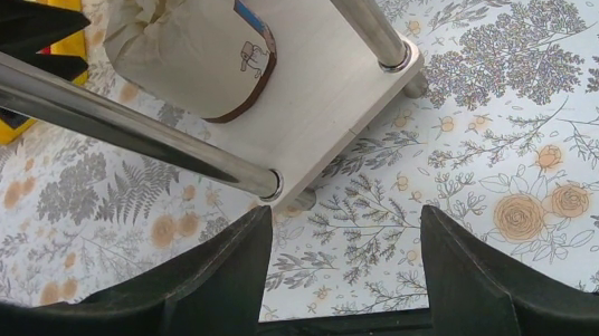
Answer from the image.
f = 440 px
### Side of the metal leg @ 417,87 with respect to the end effector: left or right?
Options: left | right
right

### Camera-to-metal leg @ 417,87 range?
Options: 42 cm | 25 cm | 122 cm | 72 cm
42 cm

